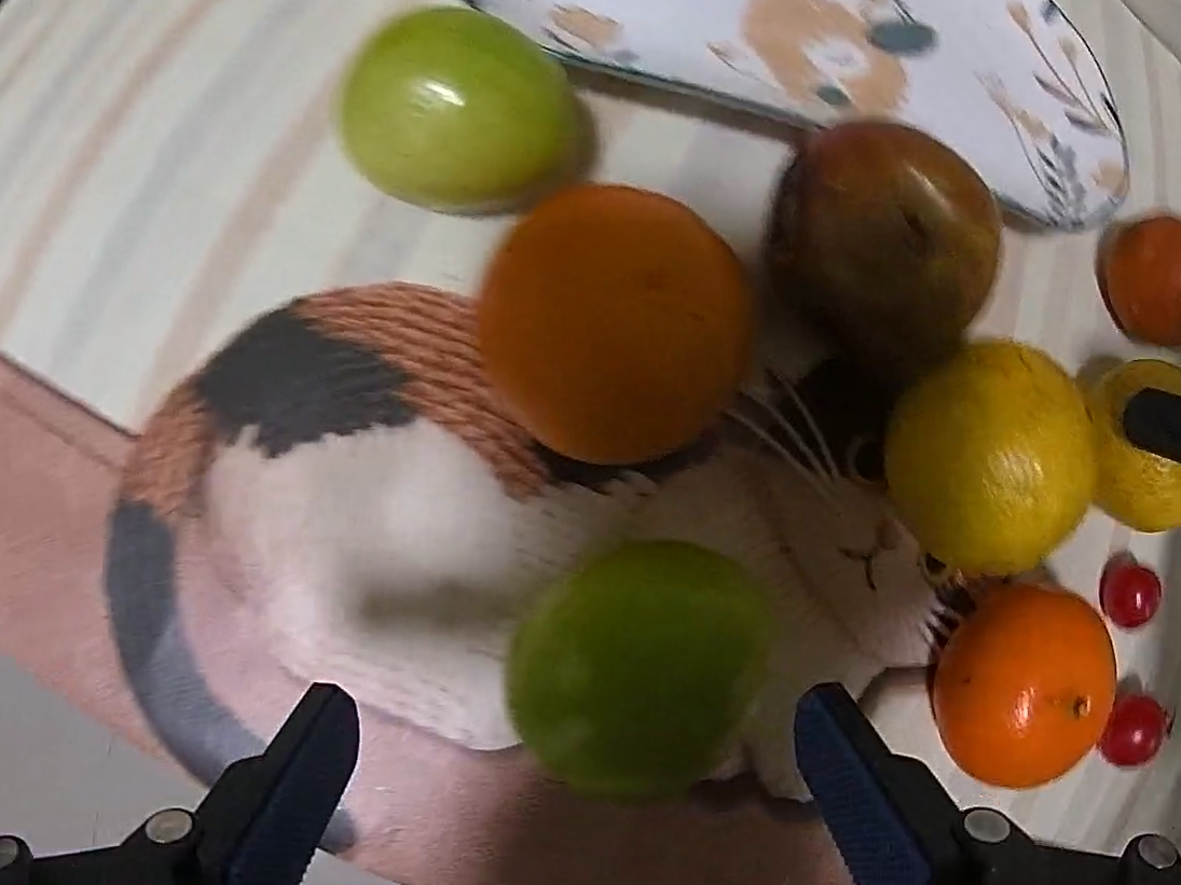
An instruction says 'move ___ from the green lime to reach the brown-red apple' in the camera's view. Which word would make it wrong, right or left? left
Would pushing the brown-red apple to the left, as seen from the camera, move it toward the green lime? yes
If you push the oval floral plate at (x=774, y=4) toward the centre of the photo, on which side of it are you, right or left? right
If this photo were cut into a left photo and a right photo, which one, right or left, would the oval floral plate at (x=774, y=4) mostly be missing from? left
